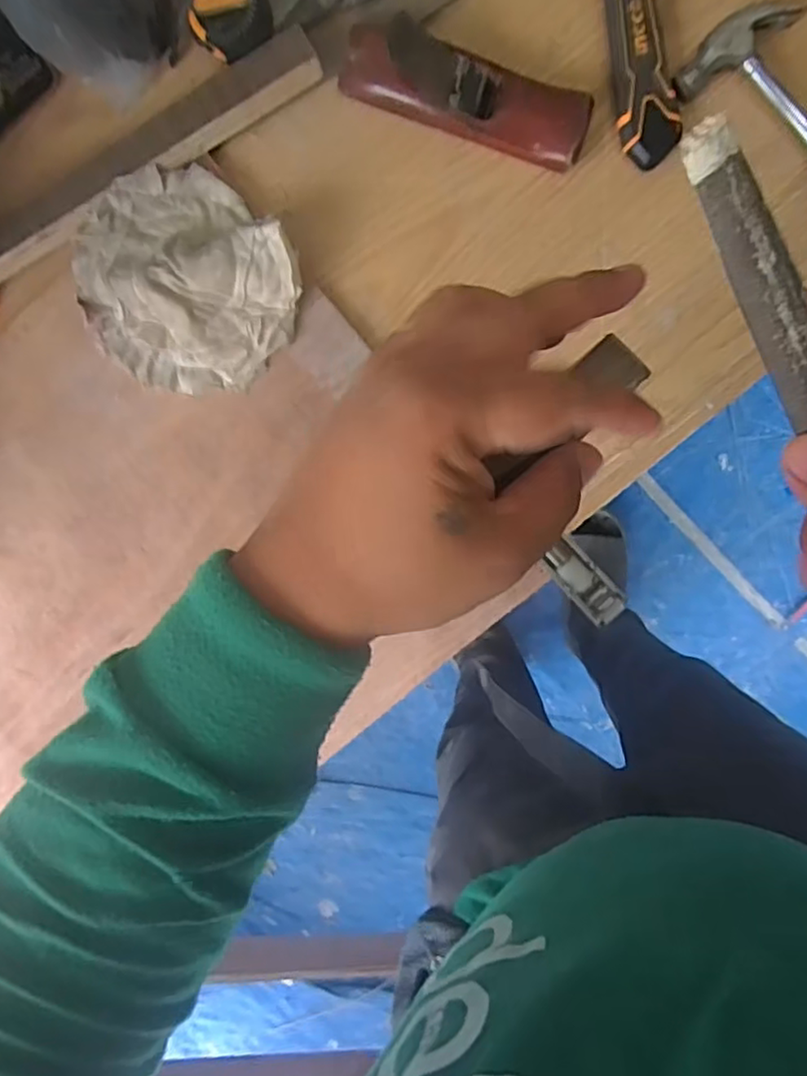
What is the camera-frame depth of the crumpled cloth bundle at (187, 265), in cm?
51.9
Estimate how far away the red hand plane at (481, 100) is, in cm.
49.2
